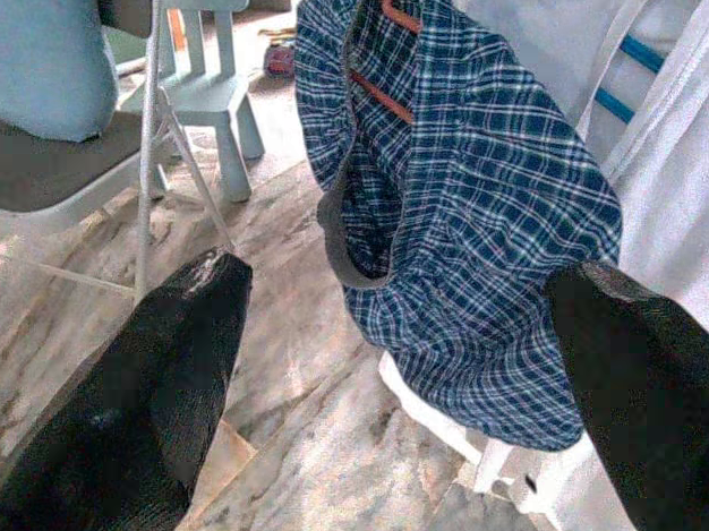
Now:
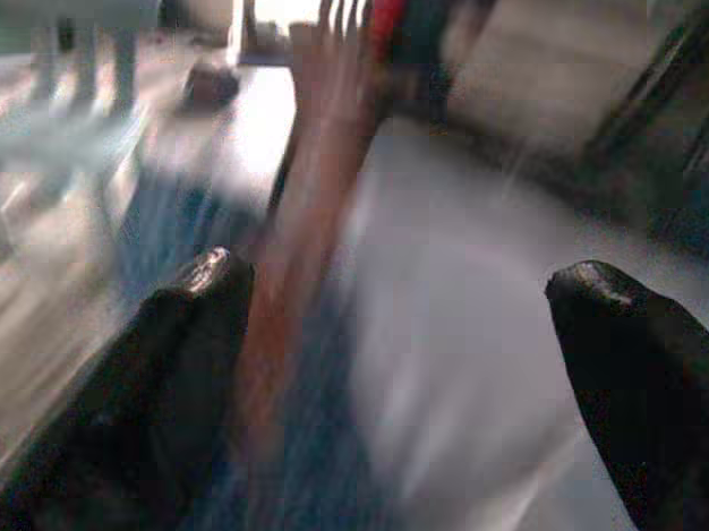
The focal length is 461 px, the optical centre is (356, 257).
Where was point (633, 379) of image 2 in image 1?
on the gripper
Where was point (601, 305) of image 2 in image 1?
on the gripper
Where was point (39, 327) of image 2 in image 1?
[182, 249]
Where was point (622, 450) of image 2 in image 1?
on the gripper
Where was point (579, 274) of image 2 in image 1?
on the gripper
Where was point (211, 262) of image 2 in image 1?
on the gripper
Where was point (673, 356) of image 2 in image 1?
on the gripper
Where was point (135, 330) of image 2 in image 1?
on the gripper
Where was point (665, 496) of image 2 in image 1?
on the gripper
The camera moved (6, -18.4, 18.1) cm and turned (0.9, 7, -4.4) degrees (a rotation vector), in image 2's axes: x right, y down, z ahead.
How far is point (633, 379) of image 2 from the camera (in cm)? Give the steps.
Same point in image 1: it moves with the camera, so can't triangulate
Depth by eye ≈ 7.3 cm
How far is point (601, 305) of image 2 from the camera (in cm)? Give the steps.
Same point in image 1: it moves with the camera, so can't triangulate
Depth by eye ≈ 8.3 cm
